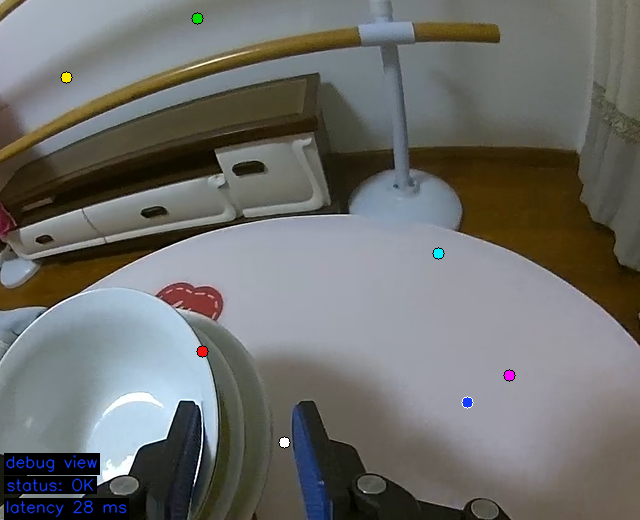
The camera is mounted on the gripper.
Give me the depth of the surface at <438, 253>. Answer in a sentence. The z-distance from the camera to the surface at <438, 253> is 224mm.
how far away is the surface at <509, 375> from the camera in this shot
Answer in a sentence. Along the camera's viewing axis, the surface at <509, 375> is 169mm out.
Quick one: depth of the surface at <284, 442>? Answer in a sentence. The distance between the camera and the surface at <284, 442> comes out to 169mm.
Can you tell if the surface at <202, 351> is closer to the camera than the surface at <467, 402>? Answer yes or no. Yes.
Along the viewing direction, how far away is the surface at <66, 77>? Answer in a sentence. Judging by eye, the surface at <66, 77> is 1059mm from the camera.
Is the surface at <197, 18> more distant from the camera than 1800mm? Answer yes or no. No.
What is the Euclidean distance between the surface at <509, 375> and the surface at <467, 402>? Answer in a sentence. The actual distance between the surface at <509, 375> and the surface at <467, 402> is close to 27mm.
